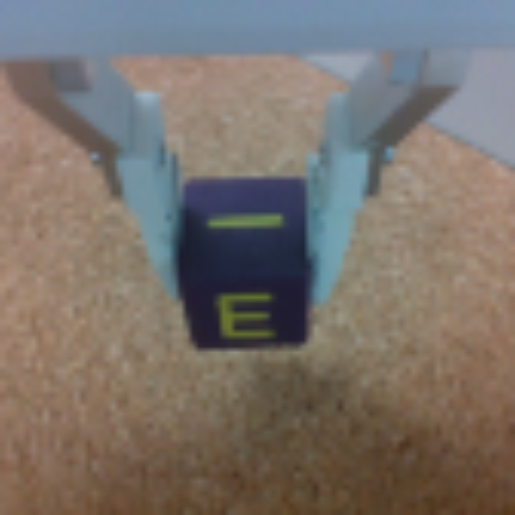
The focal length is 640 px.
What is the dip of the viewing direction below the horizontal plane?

55 degrees

